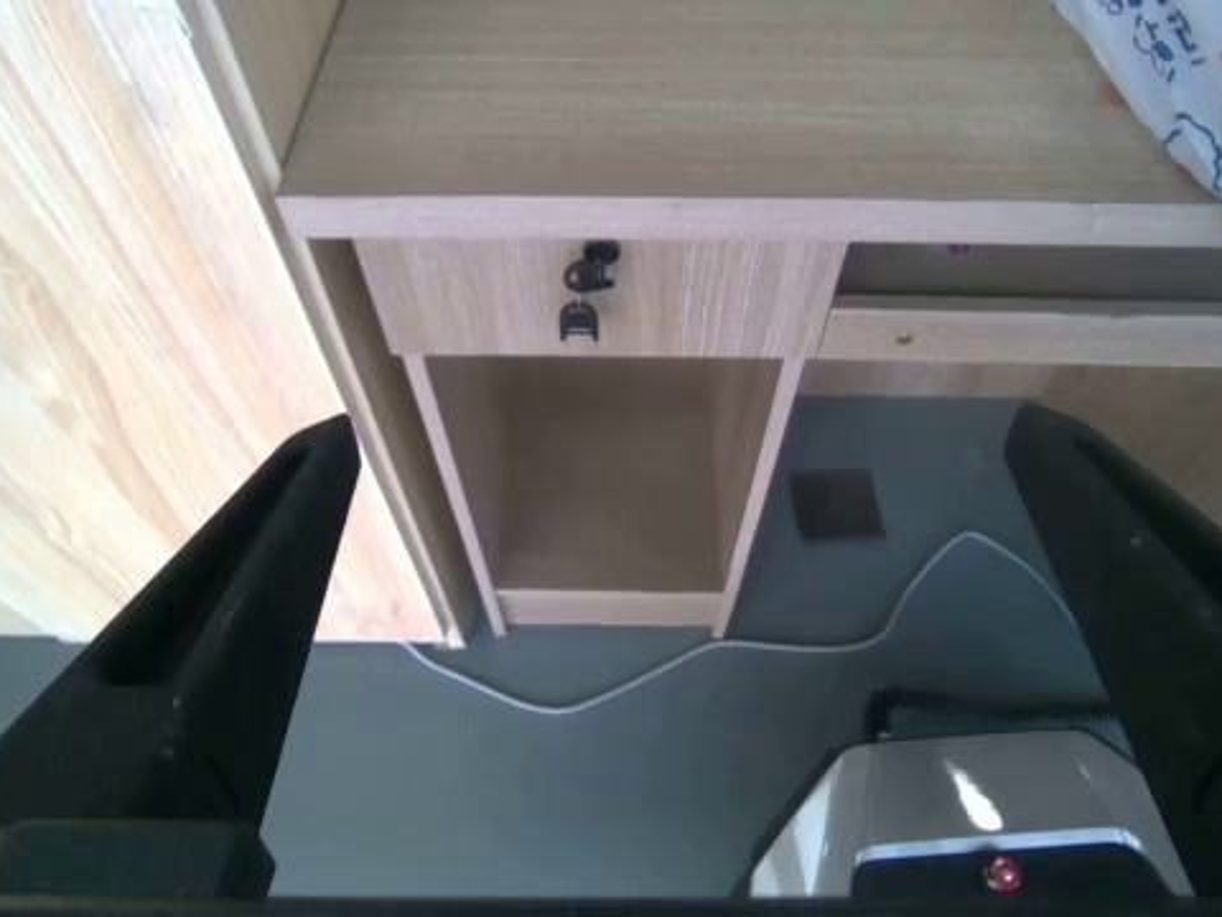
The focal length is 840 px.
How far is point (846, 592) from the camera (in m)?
1.080
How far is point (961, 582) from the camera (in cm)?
108.7
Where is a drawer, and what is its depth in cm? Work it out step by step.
Position in the image: (711, 296)
Edges: (372, 298), (831, 298)
Apparent span = 831 − 372 = 459 px
True span ≈ 28.5 cm
Depth = focal length × true span ÷ apparent span = 840 × 28.5 ÷ 459 = 52.2 cm
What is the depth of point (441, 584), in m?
0.866
